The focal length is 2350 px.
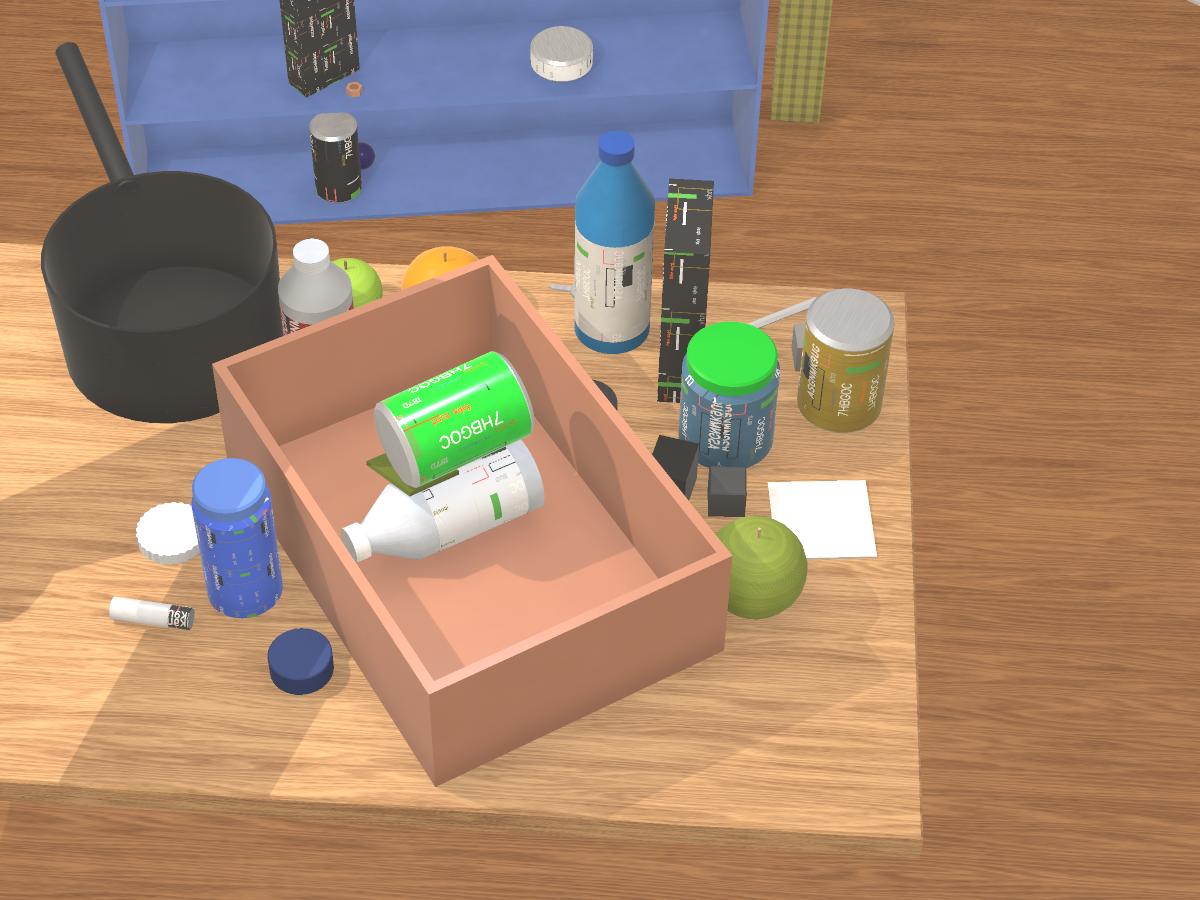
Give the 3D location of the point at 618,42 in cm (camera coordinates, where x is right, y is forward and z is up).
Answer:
(2.6, 326.4, 56.6)

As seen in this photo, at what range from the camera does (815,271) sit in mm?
3258

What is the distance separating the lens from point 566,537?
1.949 meters

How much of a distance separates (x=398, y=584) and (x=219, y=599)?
5.71 inches

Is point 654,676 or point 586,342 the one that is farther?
point 586,342

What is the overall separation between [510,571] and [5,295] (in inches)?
22.20

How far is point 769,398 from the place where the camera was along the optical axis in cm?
194.9

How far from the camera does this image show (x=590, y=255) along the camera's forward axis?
2.013 metres

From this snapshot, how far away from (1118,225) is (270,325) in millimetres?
1662

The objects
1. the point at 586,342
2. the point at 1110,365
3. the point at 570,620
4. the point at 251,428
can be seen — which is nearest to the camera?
the point at 570,620

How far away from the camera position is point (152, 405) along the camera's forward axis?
6.605 feet

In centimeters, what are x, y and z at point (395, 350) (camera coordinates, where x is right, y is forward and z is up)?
(-17.5, 200.7, 8.5)

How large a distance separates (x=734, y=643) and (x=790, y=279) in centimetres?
142.9

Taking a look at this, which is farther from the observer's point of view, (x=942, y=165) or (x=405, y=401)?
(x=942, y=165)

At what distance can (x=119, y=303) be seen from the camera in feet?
6.961

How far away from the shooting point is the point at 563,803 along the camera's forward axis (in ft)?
5.837

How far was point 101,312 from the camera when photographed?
2.114 meters
